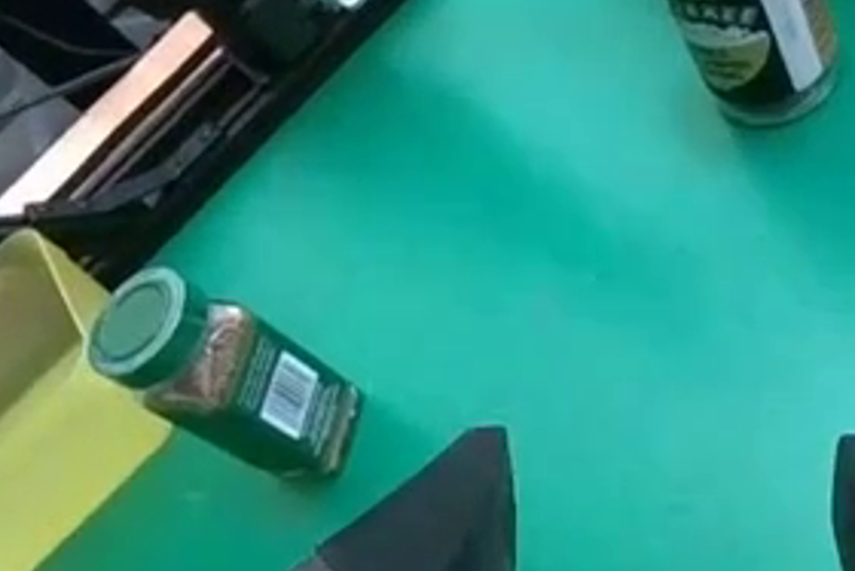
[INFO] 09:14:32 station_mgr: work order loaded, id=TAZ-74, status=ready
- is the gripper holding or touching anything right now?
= No, the dark jaws are open with nothing between them.
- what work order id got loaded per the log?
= The loaded work order id is TAZ-74.
- Is the green-topped jar at (221, 370) more than 2 centimetres in width?
= Yep.
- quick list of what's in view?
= A green-lidded jar with a barcode, part of another jar with a dark label, a yellow bin, some black equipment and dark gripper tips over a green surface.
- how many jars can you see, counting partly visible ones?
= Two jars.
- What's the camera's distance to the green-topped jar at (221, 370)? Report lengths in centimeters. Digits only.
= 36.2
- In the real world, how long is the green-topped jar at (221, 370)? Report lengths in centimeters. Digits only.
= 11.1
